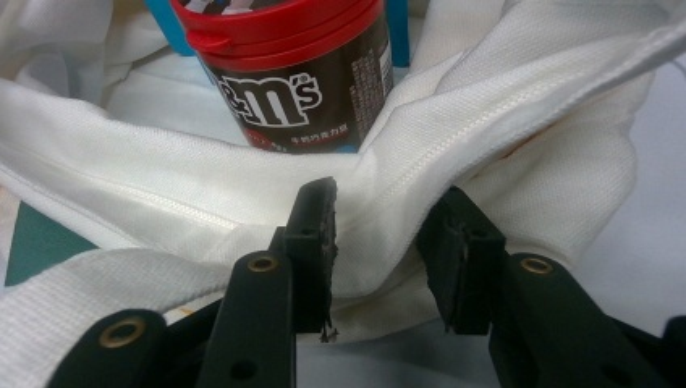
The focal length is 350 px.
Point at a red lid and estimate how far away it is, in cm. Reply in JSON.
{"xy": [283, 28], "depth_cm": 8.7}
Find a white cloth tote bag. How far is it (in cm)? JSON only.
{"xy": [503, 122], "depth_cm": 7.6}
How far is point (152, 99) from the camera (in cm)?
20.9
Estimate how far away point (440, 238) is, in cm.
8.5
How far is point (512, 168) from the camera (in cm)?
9.8
